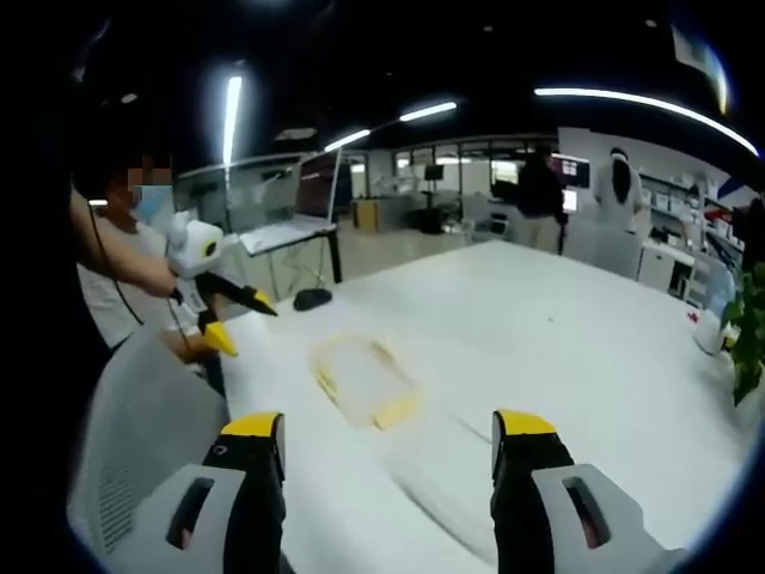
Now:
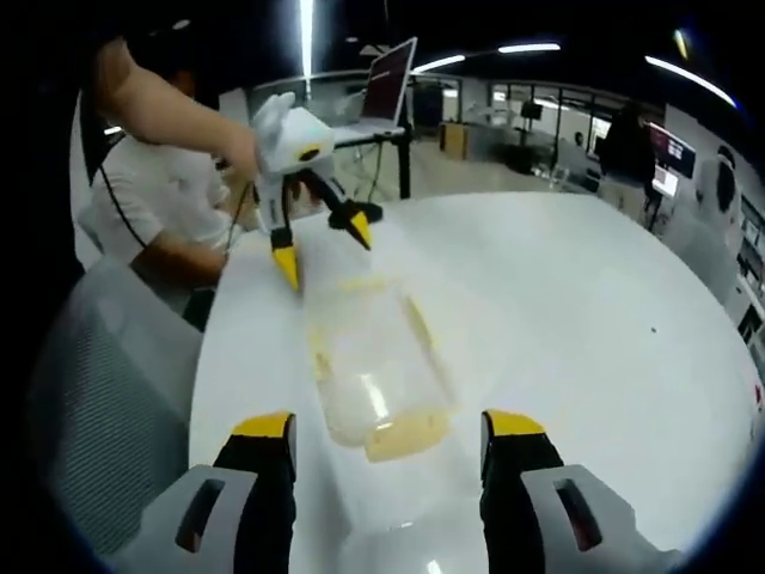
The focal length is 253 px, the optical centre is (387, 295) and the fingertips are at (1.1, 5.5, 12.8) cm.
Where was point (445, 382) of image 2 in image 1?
[417, 389]
